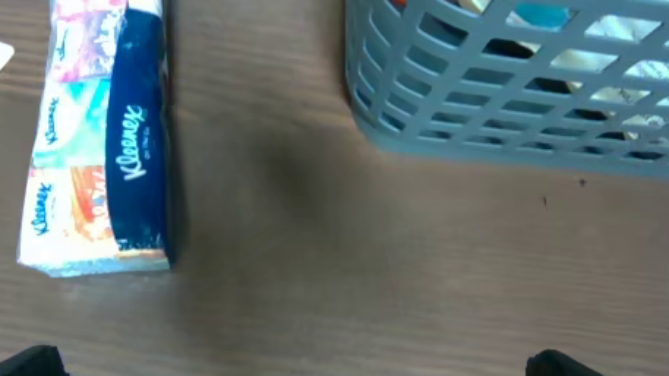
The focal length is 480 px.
what is distance of the point at x=584, y=337 to the camera
Give it in inches. No need to be exact.
=> 13in
Report the depth value at the point at x=167, y=27. Give it in inches. No need to be exact.
=> 15in
How far away does the point at x=401, y=312 sit from the point where this was shot (inches)? No need to be exact.
=> 12in
I wonder if the point at x=495, y=173 is further away from the camera than the point at x=142, y=277.
=> yes
How far would I have to move to get from the point at x=142, y=277 to the point at x=167, y=27 in a straight line (inches)? No need to be exact.
=> 8in
What's the range from the camera to the point at x=589, y=332 (inches)? No need to be exact.
=> 13in
